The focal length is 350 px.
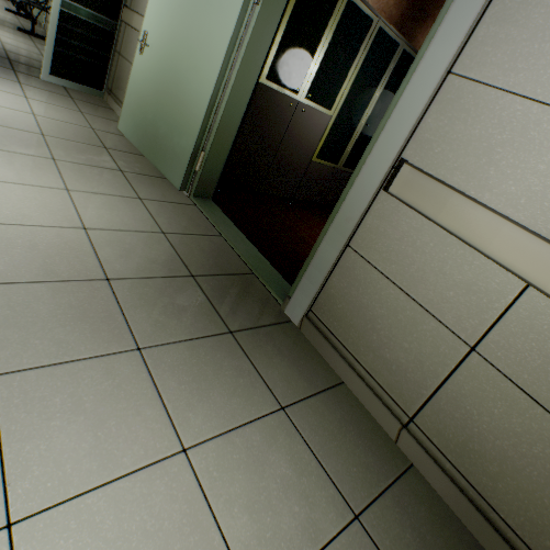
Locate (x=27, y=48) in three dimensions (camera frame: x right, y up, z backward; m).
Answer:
(-3.77, 3.47, -5.31)

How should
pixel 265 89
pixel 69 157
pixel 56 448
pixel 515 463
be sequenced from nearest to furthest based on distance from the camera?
pixel 56 448 → pixel 515 463 → pixel 69 157 → pixel 265 89

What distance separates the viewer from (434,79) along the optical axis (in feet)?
5.12

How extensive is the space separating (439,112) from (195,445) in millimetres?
1777

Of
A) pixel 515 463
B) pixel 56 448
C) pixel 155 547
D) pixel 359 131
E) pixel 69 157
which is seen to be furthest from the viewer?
pixel 359 131

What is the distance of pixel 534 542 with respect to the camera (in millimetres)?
1413

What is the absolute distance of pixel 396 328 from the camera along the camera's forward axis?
5.88 ft

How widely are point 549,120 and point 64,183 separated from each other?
9.35 feet

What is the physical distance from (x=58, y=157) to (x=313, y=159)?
2567mm

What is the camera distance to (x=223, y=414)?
154 cm

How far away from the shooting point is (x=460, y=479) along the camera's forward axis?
5.26 feet

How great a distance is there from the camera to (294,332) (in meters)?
2.22

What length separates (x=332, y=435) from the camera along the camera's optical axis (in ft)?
5.53

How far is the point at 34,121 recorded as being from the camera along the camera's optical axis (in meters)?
3.20

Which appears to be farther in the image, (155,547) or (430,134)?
(430,134)

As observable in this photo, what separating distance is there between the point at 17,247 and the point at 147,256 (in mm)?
643

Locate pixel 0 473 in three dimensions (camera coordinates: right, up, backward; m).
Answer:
(-0.78, -0.56, -1.09)

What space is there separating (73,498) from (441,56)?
2196 mm

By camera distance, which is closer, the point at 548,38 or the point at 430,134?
the point at 548,38

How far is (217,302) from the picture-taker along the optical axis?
7.03 feet

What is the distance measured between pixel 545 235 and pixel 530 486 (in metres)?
0.99

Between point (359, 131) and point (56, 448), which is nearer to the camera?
point (56, 448)

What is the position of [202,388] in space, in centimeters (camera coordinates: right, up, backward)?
(-31, -49, -160)
